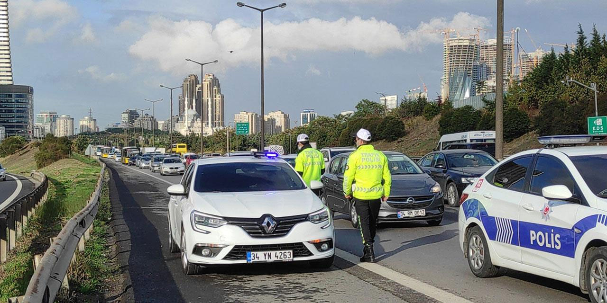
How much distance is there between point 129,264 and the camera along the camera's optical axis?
9.75 m

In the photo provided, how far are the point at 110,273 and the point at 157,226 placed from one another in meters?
5.77

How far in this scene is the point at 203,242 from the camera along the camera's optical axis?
8.08 m

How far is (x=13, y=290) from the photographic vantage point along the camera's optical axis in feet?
26.5

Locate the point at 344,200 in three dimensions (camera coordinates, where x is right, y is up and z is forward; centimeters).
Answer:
(84, -101, 1430)

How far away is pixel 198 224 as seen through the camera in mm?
8227

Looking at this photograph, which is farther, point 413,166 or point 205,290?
point 413,166

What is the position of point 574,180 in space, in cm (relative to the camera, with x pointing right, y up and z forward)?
(259, -28, 662)

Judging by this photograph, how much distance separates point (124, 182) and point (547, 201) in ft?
104

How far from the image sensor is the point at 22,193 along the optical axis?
30656mm

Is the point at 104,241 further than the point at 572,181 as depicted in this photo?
Yes

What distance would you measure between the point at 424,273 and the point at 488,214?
1.23 m

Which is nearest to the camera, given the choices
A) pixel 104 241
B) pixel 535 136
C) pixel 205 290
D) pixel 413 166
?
pixel 205 290

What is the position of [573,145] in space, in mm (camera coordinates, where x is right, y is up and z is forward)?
(3388, 80, 8680)

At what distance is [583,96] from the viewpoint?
200 feet

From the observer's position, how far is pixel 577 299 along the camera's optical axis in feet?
22.4

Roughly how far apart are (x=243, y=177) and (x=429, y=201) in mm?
4786

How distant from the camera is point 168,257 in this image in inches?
403

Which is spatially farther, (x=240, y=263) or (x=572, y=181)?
(x=240, y=263)

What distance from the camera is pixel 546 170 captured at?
283 inches

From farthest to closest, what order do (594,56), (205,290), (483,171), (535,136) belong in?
(594,56)
(535,136)
(483,171)
(205,290)

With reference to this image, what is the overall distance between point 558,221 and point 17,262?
25.7 feet

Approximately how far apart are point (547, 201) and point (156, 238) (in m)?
7.72
